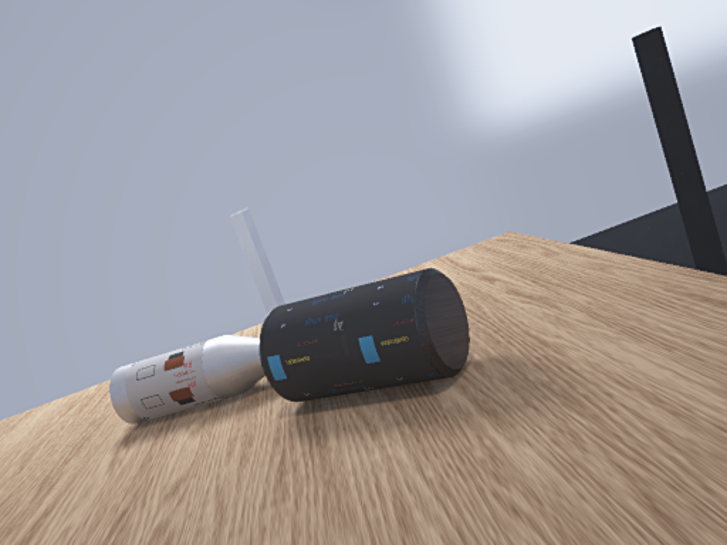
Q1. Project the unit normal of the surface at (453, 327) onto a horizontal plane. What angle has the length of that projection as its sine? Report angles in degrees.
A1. 90

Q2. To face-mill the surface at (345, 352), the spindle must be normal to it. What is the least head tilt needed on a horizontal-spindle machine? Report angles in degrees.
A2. 5

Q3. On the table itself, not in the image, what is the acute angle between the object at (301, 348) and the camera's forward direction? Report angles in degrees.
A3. 60

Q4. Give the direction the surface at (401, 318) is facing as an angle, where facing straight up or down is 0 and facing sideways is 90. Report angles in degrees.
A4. 63

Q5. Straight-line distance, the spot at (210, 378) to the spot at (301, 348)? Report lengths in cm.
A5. 12.7

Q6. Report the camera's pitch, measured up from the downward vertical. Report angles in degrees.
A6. 81

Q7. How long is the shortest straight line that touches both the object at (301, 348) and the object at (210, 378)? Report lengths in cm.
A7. 3.3

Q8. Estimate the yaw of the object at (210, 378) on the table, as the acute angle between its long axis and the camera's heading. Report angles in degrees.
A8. 75

